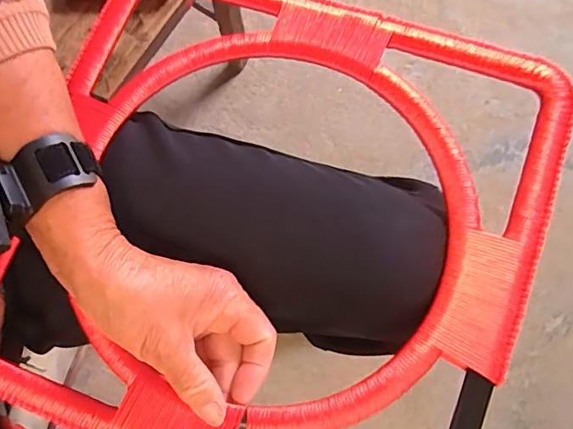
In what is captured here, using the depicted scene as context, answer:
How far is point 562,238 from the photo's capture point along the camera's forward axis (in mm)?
966

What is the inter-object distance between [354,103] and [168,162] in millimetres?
708

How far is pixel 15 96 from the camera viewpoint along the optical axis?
27.3 cm

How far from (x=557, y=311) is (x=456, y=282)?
2.316 feet

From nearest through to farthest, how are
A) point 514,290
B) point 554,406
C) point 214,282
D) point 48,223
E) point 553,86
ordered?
point 48,223
point 214,282
point 514,290
point 553,86
point 554,406

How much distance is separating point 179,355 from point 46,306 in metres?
0.143

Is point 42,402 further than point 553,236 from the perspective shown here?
No

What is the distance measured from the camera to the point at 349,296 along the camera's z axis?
0.329 m

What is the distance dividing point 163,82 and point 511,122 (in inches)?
32.16

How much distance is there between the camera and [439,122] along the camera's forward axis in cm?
35.8

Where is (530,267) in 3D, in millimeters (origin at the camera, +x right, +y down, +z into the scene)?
(144, 34, 334)

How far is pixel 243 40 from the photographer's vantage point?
0.372 meters

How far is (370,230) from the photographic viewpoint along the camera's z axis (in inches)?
13.03

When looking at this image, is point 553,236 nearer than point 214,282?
No

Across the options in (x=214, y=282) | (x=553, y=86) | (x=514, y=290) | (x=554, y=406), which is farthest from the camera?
(x=554, y=406)

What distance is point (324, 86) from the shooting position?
0.992 metres

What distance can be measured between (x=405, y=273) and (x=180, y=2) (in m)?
0.440

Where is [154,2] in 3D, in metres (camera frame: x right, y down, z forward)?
(-0.157, -0.247, 0.581)

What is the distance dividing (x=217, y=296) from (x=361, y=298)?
94 millimetres

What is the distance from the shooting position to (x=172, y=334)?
0.899ft

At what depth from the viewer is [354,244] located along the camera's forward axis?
327mm

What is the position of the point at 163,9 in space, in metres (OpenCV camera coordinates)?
(-0.149, -0.243, 0.593)
